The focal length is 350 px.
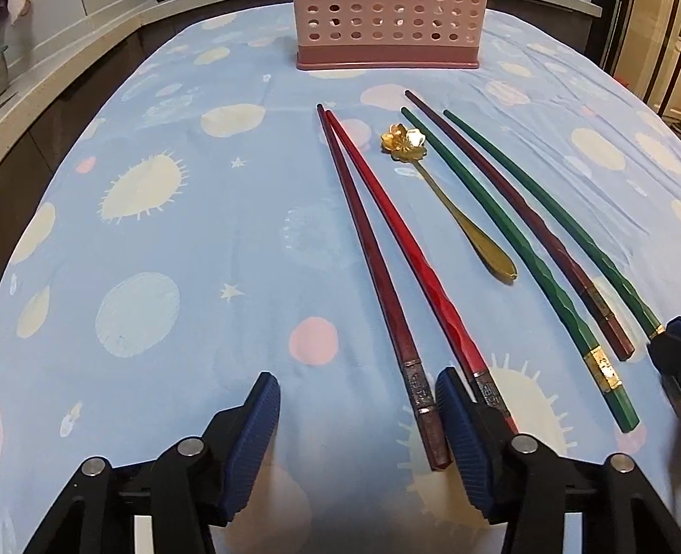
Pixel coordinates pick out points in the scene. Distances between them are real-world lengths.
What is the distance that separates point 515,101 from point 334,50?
0.168 metres

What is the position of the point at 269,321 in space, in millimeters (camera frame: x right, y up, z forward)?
(-29, -18, 140)

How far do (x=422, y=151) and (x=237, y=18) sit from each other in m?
0.482

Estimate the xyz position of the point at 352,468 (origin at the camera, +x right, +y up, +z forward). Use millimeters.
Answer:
(4, -63, 105)

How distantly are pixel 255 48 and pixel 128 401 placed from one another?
0.391 m

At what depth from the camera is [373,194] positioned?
179 millimetres

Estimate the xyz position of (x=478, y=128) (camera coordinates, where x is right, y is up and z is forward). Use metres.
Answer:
(0.096, 0.105, 0.219)

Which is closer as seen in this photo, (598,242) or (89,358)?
(89,358)

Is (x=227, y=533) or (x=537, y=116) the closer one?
(x=227, y=533)

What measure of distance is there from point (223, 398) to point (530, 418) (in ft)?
0.377

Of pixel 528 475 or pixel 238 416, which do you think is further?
pixel 238 416

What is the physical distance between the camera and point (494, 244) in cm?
15.5

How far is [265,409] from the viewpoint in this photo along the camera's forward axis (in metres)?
0.102

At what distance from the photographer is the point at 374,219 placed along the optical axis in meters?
0.170

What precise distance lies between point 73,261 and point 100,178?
82mm

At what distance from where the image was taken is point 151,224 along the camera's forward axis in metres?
0.179

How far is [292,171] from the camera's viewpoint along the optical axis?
0.195 meters

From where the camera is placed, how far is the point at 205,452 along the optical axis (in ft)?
0.234

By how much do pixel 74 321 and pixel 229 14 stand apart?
0.565 meters

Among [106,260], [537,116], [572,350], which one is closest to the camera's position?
[572,350]

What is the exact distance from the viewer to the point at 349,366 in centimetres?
12.7

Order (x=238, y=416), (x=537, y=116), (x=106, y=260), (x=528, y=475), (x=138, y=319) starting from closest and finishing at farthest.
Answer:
(x=528, y=475)
(x=238, y=416)
(x=138, y=319)
(x=106, y=260)
(x=537, y=116)

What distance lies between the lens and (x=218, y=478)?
0.220 feet
